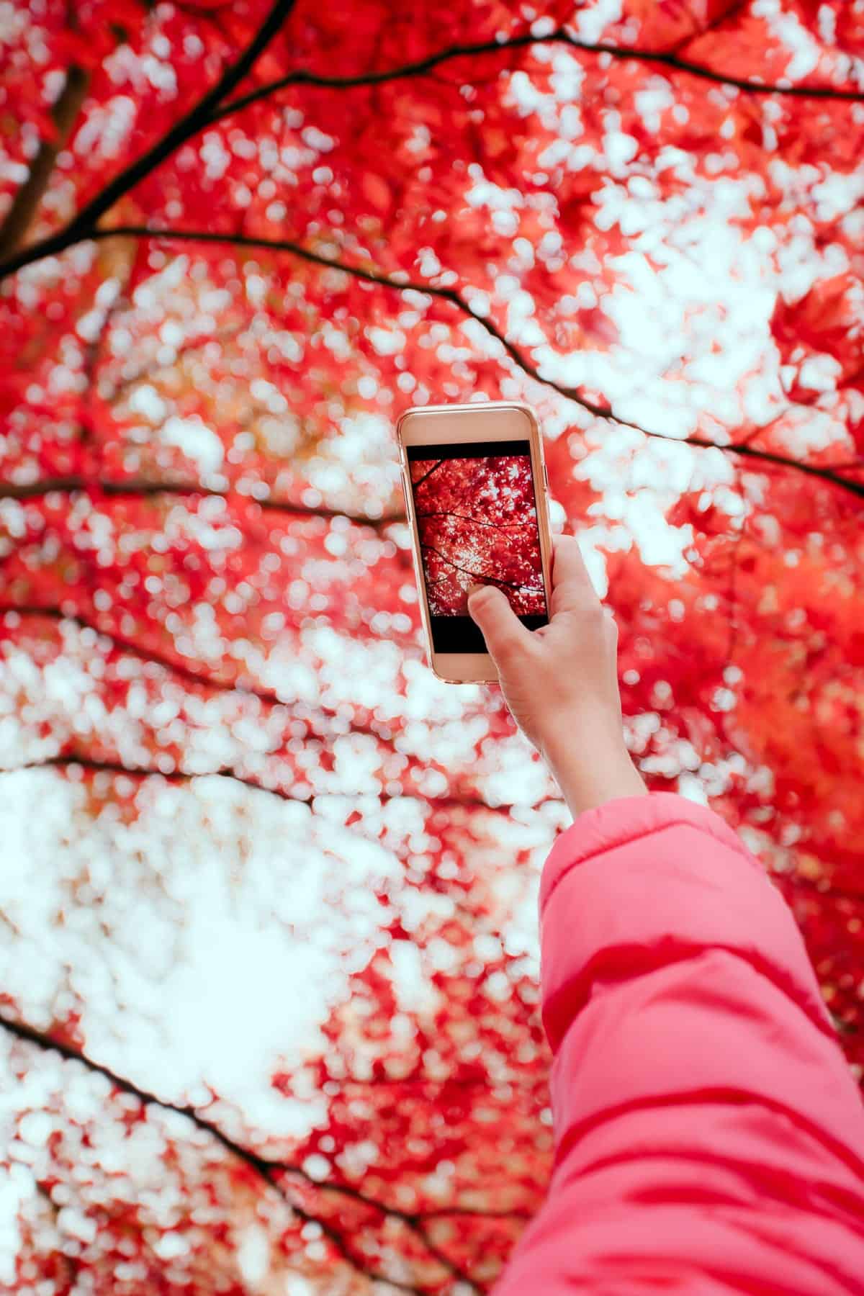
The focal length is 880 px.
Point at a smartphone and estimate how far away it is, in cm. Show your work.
Position in the image: (474, 524)
Endpoints: (474, 405), (477, 682)
Size in pixels = sqrt((477 - 474)**2 + (682 - 405)**2) = 277 px
True size ~ 13.4 cm
Depth = focal length * true size / size in pixels = 880 * 13.4 / 277 = 42.6 cm
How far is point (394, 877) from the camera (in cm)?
55.0
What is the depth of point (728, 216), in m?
0.46
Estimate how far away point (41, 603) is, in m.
0.55
